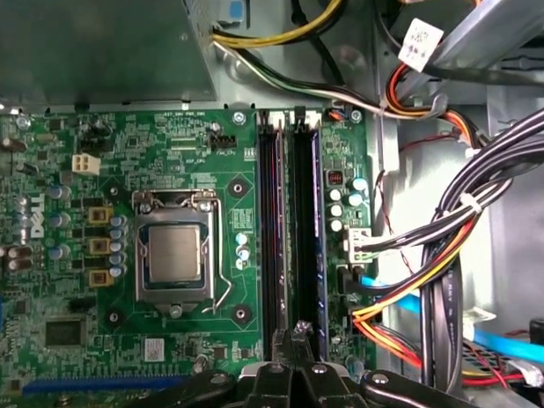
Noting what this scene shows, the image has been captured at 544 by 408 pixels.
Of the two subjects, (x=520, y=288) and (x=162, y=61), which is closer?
(x=162, y=61)

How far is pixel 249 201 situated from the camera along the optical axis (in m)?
0.212

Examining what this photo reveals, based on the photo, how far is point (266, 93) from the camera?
0.227 metres

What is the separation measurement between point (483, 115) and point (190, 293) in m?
0.198

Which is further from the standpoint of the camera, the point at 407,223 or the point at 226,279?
the point at 407,223

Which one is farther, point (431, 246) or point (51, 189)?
point (51, 189)

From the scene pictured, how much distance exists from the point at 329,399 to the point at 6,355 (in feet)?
0.691

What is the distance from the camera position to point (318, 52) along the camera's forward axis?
0.231m

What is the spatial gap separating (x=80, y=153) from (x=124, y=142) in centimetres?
2.8

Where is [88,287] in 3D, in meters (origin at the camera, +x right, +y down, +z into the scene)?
(-0.109, 0.050, 0.205)

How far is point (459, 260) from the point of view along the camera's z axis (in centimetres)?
16.5

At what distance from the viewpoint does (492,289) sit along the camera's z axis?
0.749 ft

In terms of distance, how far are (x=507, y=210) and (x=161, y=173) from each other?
8.97 inches

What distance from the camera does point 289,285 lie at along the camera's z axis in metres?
0.206

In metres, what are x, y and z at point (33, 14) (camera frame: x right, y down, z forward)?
(-0.091, -0.072, 0.132)

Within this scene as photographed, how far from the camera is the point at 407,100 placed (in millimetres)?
198

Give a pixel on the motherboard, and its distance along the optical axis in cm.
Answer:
[69,231], 20.7 cm

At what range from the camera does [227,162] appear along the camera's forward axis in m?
0.214
